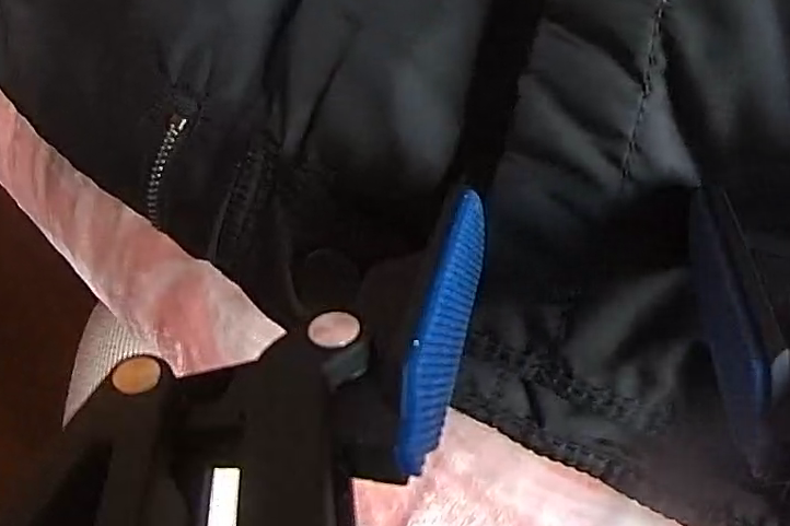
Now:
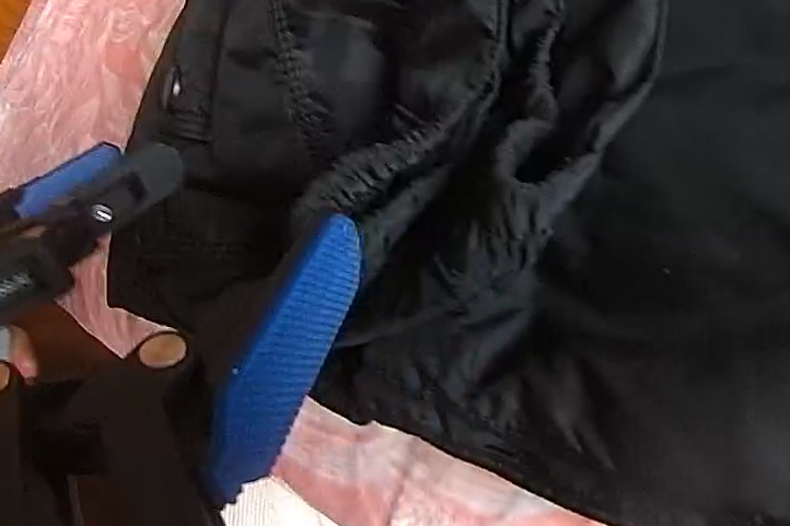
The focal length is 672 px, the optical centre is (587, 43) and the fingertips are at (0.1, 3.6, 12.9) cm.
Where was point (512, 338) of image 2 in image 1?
[667, 291]
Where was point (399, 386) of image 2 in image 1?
[487, 347]
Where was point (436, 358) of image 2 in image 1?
[561, 312]
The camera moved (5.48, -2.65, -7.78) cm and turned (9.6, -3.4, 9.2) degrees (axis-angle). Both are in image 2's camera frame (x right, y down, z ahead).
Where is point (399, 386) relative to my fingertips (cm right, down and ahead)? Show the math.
Same point in image 1: (487, 347)
Lens distortion: too large to triangulate
Depth by eye: about 18.8 cm
Right of the camera: about -6.0 cm
Down from the camera: about 10.9 cm
From the fingertips = (right, down, depth) - fingertips = (-6.0, 10.9, 18.8) - (0.1, 3.6, 12.9) = (-6.1, 7.3, 5.9) cm
Would the fingertips close on that exact spot? no
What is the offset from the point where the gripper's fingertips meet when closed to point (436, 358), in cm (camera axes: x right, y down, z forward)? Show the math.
Same point in image 1: (561, 312)
Lens distortion: too large to triangulate
Depth by eye: about 18.8 cm
Right of the camera: about -4.7 cm
Down from the camera: about 9.7 cm
From the fingertips = (right, down, depth) - fingertips = (-4.7, 9.7, 18.8) - (0.1, 3.6, 12.9) = (-4.8, 6.1, 5.9) cm
Would the fingertips close on that exact spot? no
